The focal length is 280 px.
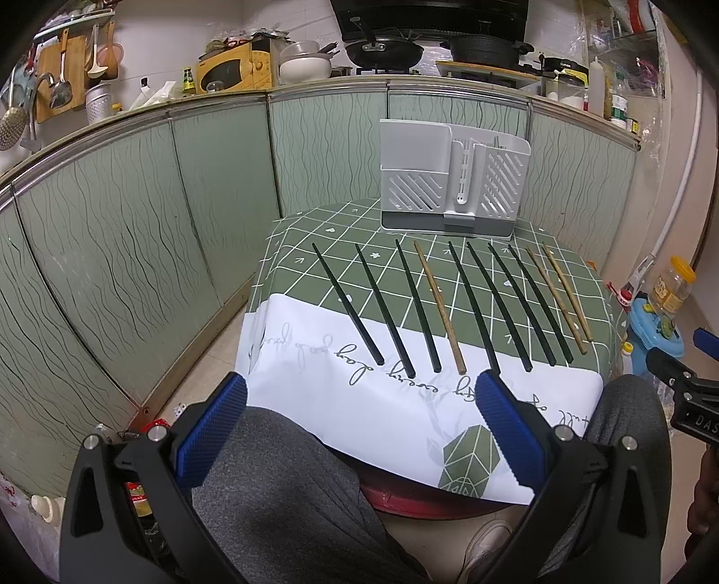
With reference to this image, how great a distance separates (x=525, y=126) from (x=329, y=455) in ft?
3.096

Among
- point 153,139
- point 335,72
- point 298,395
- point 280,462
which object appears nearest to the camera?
point 280,462

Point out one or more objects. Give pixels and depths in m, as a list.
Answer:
- green checked tablecloth (315, 234): 0.449 m
- grey holder (452, 180): 0.386 m

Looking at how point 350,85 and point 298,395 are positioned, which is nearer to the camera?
point 298,395

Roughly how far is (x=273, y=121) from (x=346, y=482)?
1.101 meters

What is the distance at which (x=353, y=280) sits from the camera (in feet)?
1.155

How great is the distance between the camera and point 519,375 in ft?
0.758

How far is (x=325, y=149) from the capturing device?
2.888ft

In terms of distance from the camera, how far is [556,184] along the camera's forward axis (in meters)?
0.674

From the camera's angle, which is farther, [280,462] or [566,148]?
[566,148]

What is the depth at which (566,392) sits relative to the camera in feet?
0.677

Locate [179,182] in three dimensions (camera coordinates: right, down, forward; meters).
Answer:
(-0.491, -0.316, 0.584)

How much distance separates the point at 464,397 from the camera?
0.217m

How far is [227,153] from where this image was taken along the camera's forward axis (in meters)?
0.727

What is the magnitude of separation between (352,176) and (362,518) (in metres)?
0.969

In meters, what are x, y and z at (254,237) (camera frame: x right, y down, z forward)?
(-0.403, -0.234, 0.983)

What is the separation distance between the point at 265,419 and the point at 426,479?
5.61 inches

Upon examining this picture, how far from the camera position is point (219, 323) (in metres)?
0.879
